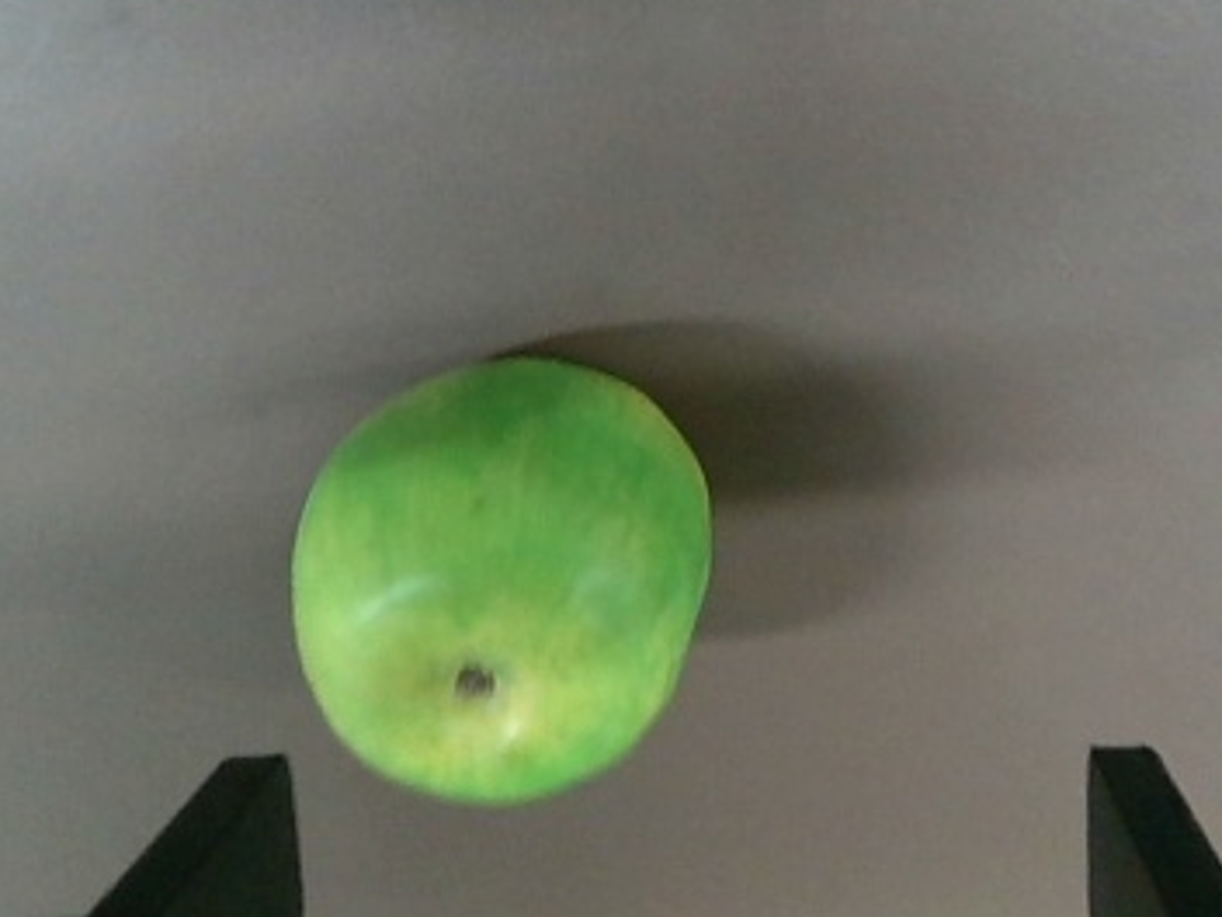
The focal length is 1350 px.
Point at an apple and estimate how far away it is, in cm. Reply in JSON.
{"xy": [508, 533], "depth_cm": 23.1}
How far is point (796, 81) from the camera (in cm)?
25.9
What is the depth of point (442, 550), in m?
0.23
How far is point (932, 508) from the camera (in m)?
0.29
